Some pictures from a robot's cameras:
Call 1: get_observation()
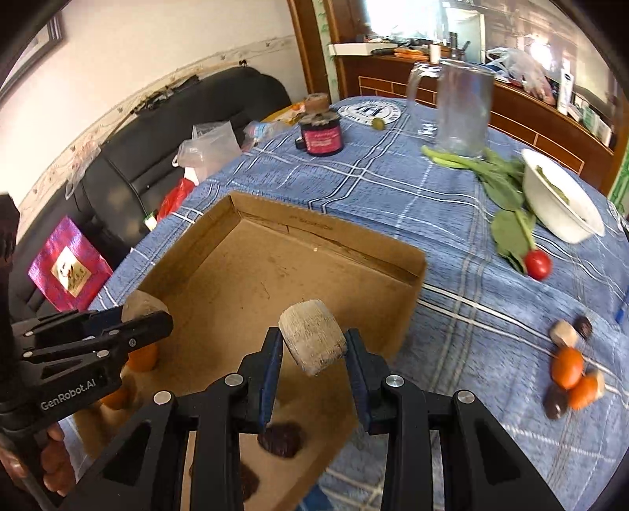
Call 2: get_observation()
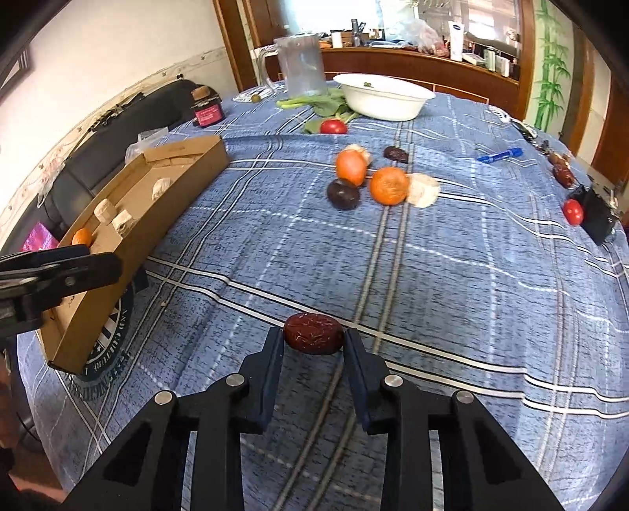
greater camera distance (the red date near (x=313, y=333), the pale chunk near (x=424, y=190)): pale chunk
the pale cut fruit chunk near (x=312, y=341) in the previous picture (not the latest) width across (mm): 26
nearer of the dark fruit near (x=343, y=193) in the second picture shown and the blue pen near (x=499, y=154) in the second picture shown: dark fruit
